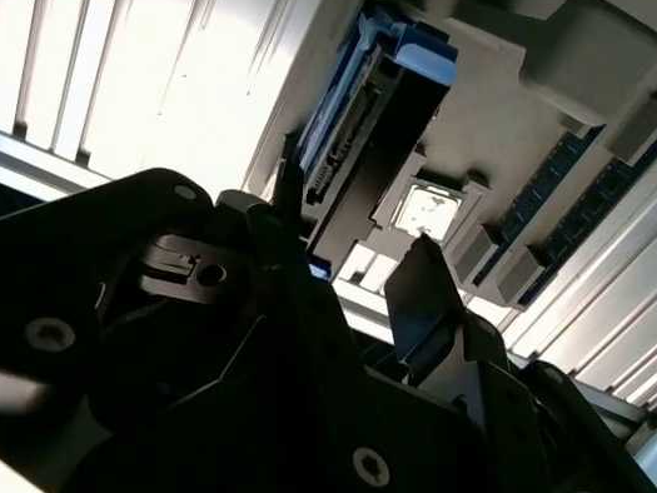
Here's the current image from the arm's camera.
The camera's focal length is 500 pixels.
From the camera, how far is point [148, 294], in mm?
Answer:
98 millimetres.
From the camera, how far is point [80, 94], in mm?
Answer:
292 millimetres.
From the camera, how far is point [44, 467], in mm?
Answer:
59 millimetres.
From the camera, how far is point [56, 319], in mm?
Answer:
66 millimetres.
